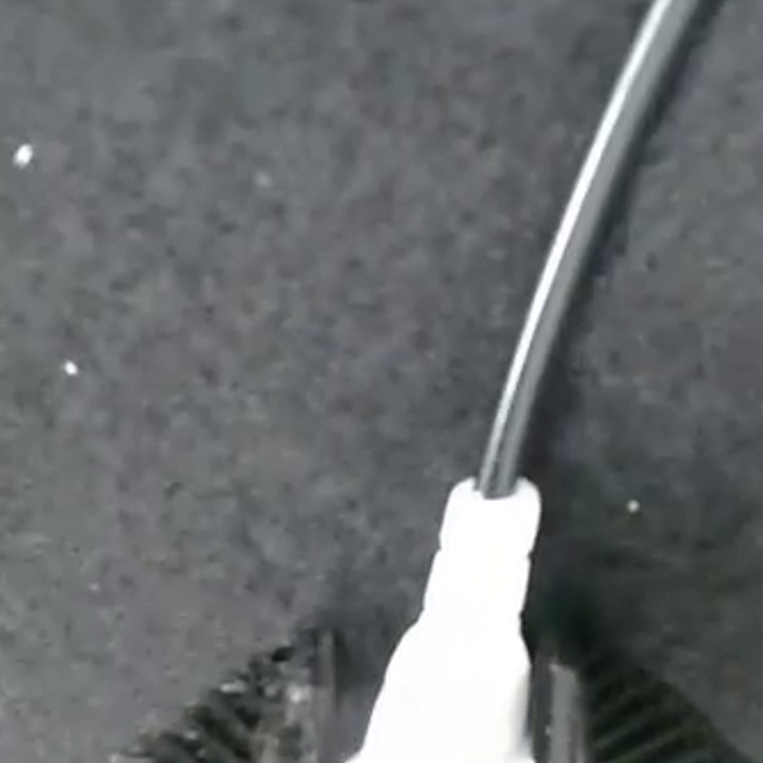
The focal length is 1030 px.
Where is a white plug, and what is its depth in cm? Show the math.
Pixel: (453, 707)
Edge pixels: (388, 668), (529, 727)
Size in pixels = √((529 - 388)² + (727 - 668)²) = 153 px
Real size ≈ 1.7 cm
Distance from the camera = focal length · real size / size in pixels = 1030 · 1.7 / 153 = 11.4 cm
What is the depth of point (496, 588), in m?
0.102
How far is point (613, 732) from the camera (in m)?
0.103
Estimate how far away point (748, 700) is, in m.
0.115
